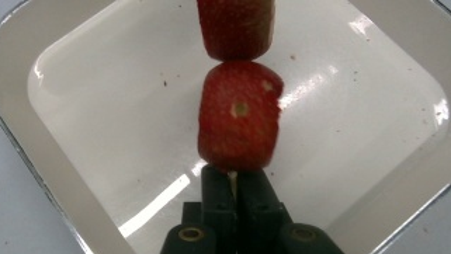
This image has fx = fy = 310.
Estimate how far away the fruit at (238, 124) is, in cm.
7.9
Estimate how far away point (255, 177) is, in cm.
8.7
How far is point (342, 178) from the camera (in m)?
0.114
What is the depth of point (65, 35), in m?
0.133
